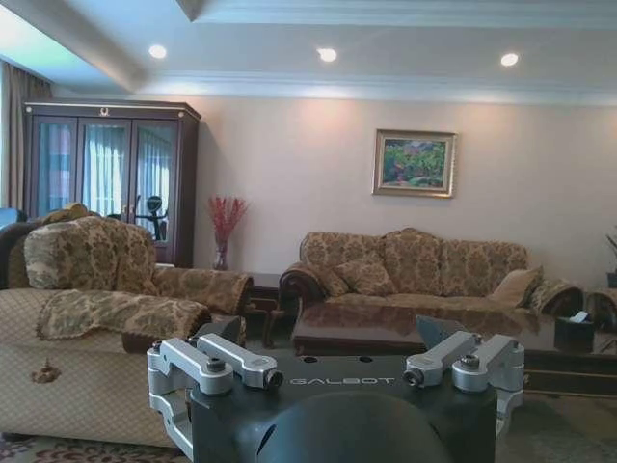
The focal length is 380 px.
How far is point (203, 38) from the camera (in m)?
3.146
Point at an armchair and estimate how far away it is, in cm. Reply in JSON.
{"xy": [87, 318], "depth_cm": 145.5}
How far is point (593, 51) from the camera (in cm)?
306.0
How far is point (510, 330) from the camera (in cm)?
202.1
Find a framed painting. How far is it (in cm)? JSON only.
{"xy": [414, 161], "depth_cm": 378.2}
